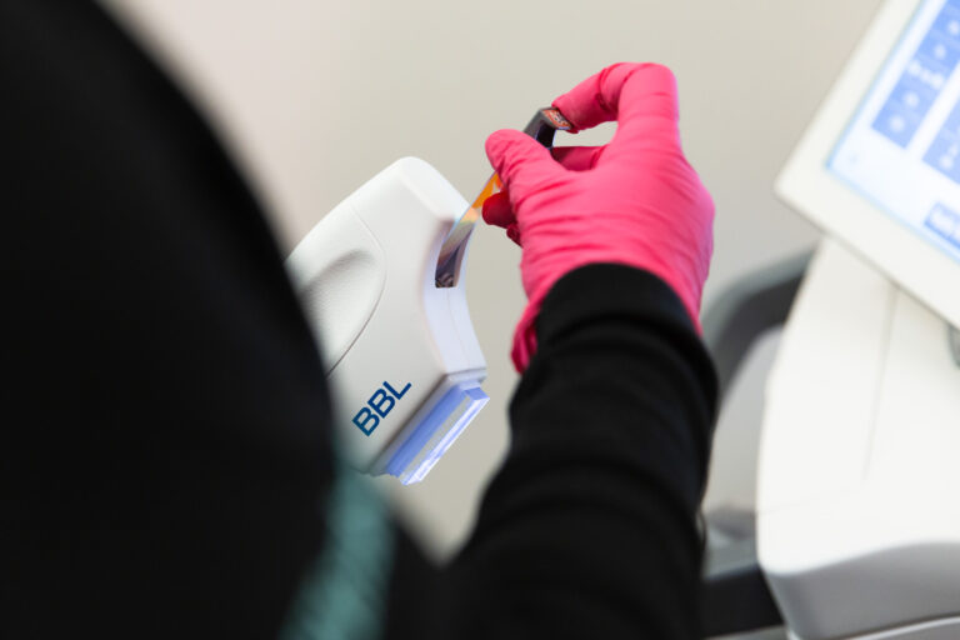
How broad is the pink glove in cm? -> 10.7cm
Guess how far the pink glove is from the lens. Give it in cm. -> 51.6cm
